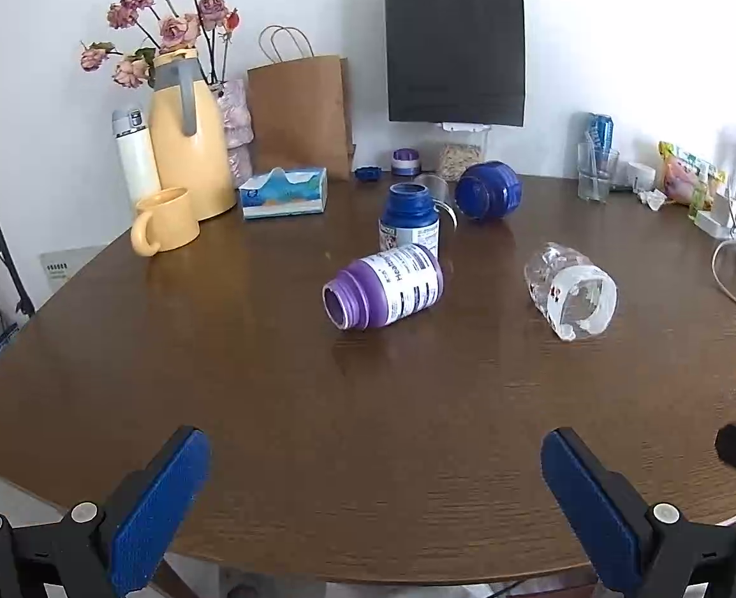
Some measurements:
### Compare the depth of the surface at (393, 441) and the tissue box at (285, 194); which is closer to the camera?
The surface at (393, 441), by the look of it.

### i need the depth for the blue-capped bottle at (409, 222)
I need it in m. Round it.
Roughly 0.39 metres from the viewpoint.

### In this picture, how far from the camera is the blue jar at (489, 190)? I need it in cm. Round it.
Its depth is about 51 centimetres.

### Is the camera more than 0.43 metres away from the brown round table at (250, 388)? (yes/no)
no

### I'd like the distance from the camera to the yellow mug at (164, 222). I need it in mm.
520 millimetres from the camera.

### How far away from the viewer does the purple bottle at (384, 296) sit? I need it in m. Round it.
0.32 metres, roughly.

